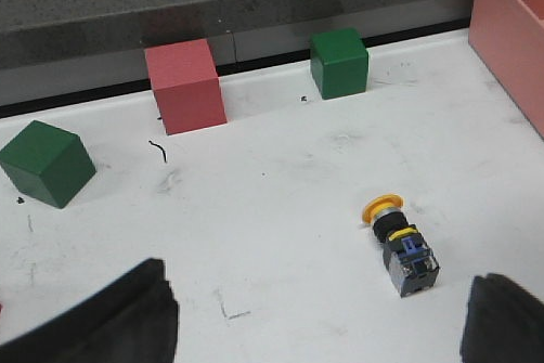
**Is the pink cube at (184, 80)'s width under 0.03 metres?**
no

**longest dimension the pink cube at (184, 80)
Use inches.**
Maybe 3.2 inches.

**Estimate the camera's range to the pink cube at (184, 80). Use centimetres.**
47.5 centimetres from the camera.

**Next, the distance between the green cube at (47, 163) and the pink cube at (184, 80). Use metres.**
About 0.131 metres apart.

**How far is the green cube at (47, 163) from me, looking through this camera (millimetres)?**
Around 429 millimetres.

